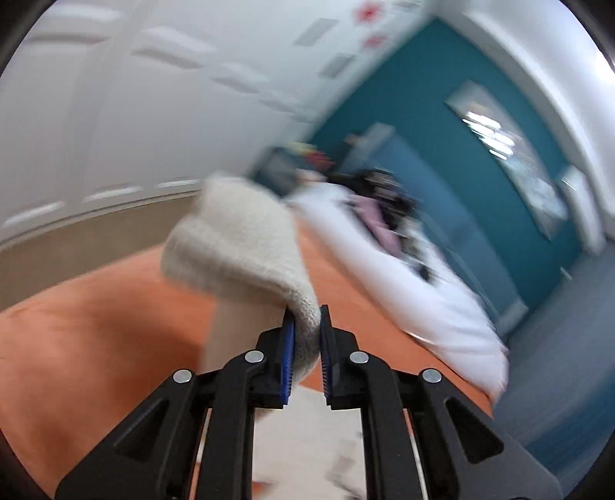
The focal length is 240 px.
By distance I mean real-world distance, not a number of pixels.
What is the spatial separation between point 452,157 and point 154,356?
6.008 ft

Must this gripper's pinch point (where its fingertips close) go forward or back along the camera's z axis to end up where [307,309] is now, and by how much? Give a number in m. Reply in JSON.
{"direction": "back", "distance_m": 0.029}

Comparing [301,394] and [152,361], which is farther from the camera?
[301,394]

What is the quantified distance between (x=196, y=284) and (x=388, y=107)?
1.77 m

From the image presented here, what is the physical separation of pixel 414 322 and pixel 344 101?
1.54 metres

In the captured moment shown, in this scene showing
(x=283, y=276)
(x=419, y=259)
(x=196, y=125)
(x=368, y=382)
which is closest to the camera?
(x=368, y=382)

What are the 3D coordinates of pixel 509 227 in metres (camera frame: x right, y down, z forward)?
(1.555, -0.180, 1.311)

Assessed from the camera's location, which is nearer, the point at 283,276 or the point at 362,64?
the point at 283,276

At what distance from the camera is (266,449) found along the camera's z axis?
8.77 inches

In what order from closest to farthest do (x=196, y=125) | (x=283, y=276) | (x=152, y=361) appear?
(x=283, y=276) < (x=152, y=361) < (x=196, y=125)

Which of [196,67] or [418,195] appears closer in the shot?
[196,67]

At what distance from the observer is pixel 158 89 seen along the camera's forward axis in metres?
0.51

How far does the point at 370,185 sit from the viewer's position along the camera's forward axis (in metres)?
1.01

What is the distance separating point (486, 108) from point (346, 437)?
2.09 metres

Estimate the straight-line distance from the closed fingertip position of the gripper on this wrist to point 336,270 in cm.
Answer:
61.7

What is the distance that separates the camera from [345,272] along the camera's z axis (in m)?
0.76

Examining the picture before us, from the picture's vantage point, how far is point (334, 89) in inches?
52.82

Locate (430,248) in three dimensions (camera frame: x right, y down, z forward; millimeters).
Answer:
(767, -14, 1324)

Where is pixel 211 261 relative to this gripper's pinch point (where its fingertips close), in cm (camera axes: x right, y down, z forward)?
(-4.7, -2.9, -2.1)

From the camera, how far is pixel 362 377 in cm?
6.8

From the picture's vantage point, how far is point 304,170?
4.522 feet

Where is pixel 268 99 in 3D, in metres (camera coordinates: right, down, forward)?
(-0.199, -0.770, 1.011)

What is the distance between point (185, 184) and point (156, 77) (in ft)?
2.15

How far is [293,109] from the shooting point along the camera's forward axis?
125.3cm

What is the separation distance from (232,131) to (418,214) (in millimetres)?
1272

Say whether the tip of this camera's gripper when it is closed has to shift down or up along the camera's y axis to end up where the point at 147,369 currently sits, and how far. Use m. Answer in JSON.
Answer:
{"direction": "down", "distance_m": 0.101}

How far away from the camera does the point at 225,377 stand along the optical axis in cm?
6.2
